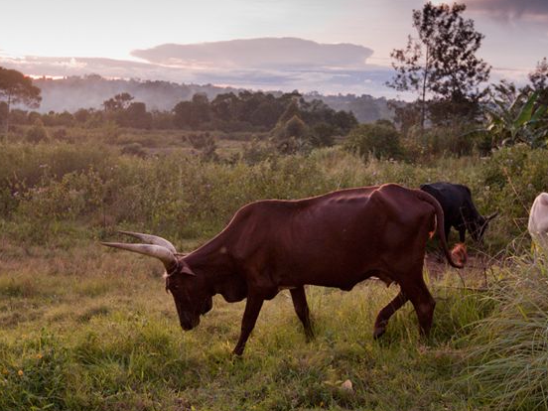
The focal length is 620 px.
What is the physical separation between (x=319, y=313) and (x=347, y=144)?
15506 millimetres

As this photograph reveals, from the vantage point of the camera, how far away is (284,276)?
208 inches

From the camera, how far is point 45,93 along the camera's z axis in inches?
2968

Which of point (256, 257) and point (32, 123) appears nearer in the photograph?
point (256, 257)

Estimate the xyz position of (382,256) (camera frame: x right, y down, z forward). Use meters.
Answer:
(0.90, 0.42, 5.14)

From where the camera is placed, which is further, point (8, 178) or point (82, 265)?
point (8, 178)

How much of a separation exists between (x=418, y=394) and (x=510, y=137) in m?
14.3

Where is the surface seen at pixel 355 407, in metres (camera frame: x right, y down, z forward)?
(0.58, 1.43, 4.42)

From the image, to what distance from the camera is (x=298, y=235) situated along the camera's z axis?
523 centimetres

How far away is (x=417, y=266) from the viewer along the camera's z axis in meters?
5.11

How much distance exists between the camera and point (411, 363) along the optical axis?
197 inches

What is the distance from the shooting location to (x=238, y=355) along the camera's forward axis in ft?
17.4

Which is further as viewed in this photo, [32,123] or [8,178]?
[32,123]

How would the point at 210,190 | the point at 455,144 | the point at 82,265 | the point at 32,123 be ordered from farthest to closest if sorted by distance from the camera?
the point at 32,123, the point at 455,144, the point at 210,190, the point at 82,265

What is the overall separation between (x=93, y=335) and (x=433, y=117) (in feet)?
91.6

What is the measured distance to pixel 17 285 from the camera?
25.5 feet

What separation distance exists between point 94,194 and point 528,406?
31.7 ft

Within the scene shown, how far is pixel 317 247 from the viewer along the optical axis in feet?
17.0

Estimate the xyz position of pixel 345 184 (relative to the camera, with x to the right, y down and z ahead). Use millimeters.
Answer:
(1419, -422, 12199)

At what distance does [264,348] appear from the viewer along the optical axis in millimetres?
5498

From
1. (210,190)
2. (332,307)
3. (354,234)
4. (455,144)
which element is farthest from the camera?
(455,144)

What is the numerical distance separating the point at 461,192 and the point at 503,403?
466 cm

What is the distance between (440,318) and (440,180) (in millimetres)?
7486
